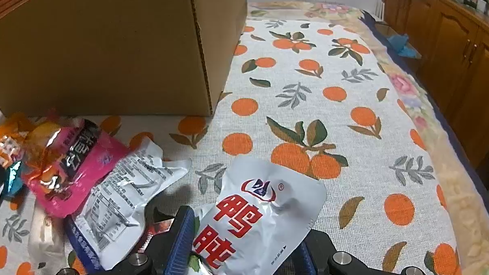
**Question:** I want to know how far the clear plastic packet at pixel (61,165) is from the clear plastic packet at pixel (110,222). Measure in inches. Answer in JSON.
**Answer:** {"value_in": 2.5}

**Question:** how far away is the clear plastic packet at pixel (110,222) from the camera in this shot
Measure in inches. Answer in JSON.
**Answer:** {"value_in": 4.5}

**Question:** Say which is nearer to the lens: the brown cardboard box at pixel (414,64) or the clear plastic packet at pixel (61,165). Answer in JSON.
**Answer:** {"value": "clear plastic packet"}

